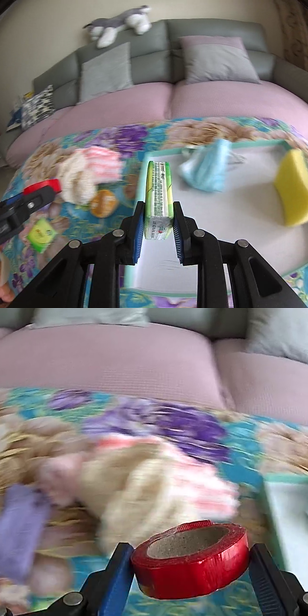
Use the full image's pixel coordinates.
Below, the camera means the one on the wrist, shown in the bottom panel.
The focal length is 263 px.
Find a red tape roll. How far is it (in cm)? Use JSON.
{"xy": [191, 560], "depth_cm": 9.3}
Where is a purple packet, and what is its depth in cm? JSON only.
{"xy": [13, 534], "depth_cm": 19.6}
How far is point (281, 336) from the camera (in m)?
0.673
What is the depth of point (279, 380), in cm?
58.2
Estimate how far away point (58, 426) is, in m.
0.329
